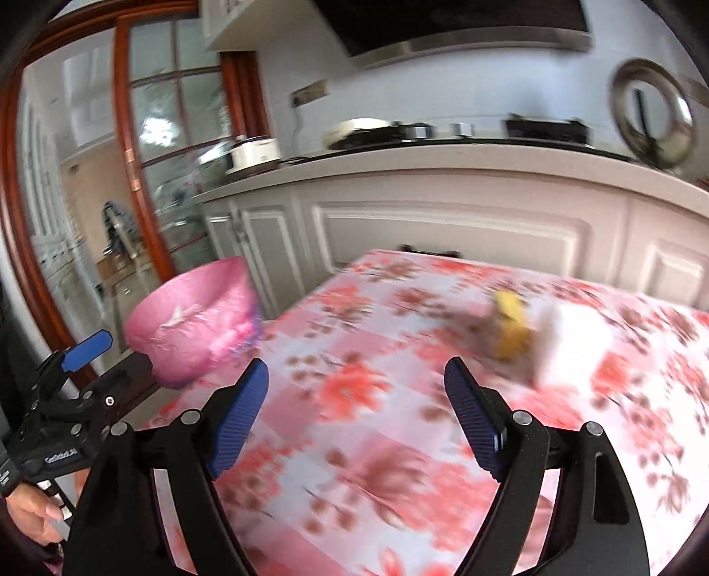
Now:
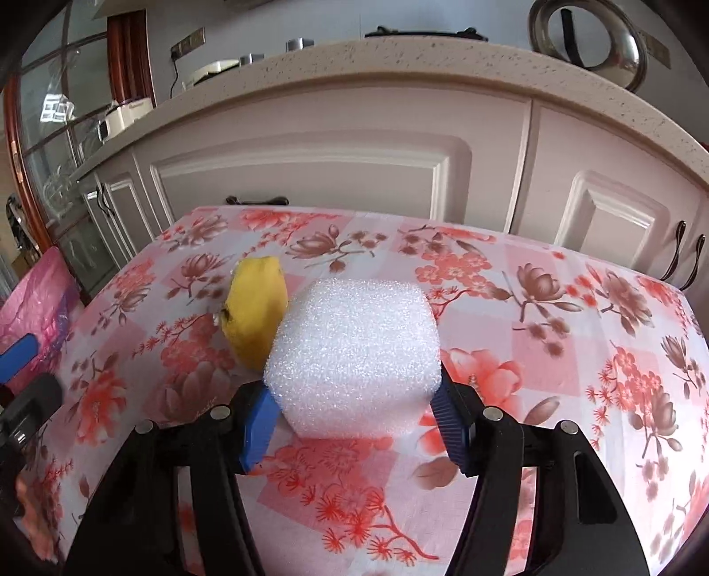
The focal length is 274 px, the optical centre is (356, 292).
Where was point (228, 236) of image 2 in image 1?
[428, 276]
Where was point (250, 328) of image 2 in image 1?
[522, 327]
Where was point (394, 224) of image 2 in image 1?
[545, 279]
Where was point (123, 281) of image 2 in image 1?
[330, 299]
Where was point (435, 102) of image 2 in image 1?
[573, 195]
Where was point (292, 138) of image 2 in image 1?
[472, 208]
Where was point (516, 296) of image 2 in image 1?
[620, 323]
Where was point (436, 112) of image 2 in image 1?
[573, 202]
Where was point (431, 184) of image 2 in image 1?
[566, 251]
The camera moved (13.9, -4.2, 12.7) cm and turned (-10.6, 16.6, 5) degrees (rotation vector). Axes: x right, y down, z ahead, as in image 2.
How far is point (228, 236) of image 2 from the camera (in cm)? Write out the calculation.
Same point in image 1: (428, 276)
Lens distortion: too large to triangulate
Depth by eye ≈ 30.4 cm
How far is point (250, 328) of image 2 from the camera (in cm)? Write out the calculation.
Same point in image 1: (522, 327)
Lens distortion: too large to triangulate
Depth by eye ≈ 13.2 cm
